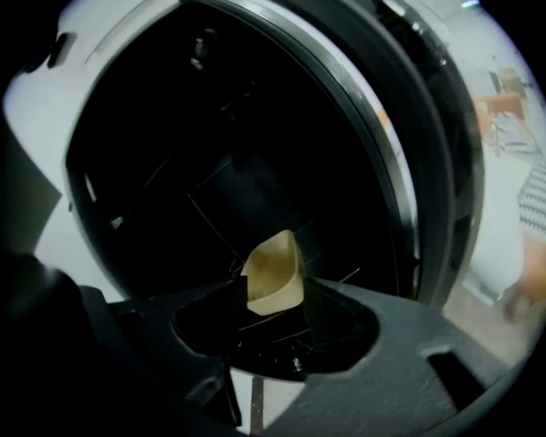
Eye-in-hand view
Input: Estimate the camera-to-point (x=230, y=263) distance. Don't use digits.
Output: thirty-six centimetres
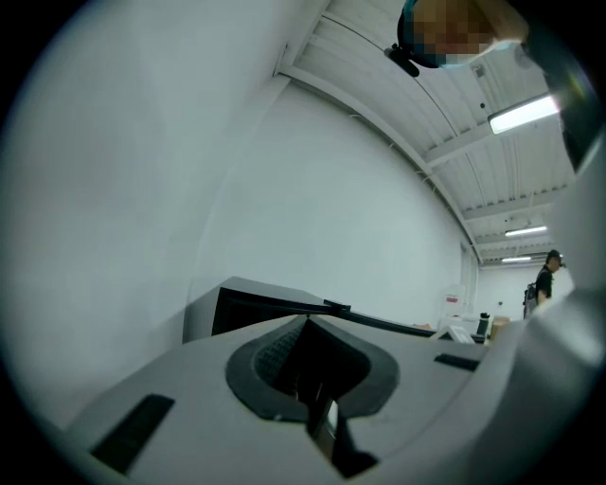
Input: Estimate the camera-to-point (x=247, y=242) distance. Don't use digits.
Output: sixty-eight centimetres
